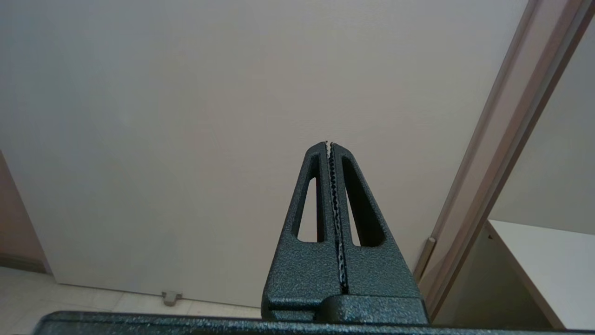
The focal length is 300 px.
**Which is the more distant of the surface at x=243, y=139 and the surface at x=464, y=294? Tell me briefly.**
Probably the surface at x=464, y=294.

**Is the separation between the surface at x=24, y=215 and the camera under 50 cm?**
No.

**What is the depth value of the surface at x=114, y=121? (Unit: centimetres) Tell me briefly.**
About 56.3 cm from the camera.

